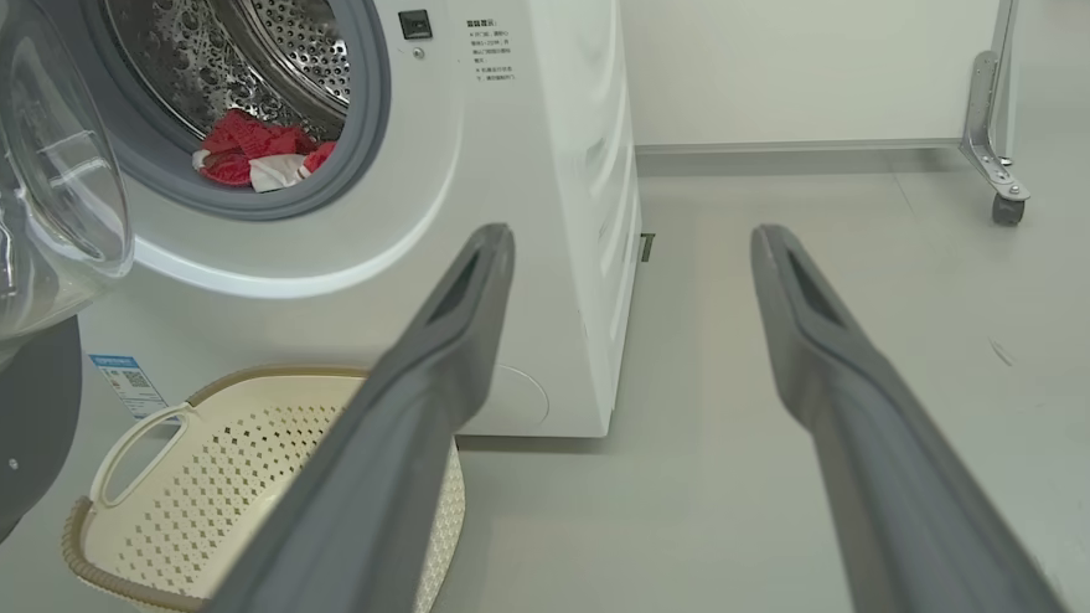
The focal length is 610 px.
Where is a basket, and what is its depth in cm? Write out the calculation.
Position in the image: (154, 539)
Edge pixels: (111, 594), (270, 368)
Size in pixels = √((270 − 111)² + (594 − 368)²) = 276 px
Actual size ≈ 22.7 cm
Distance from the camera = focal length × actual size / size in pixels = 610 × 22.7 / 276 = 50.2 cm
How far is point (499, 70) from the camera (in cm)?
43.6
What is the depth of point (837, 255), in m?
0.904
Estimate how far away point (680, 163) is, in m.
1.173
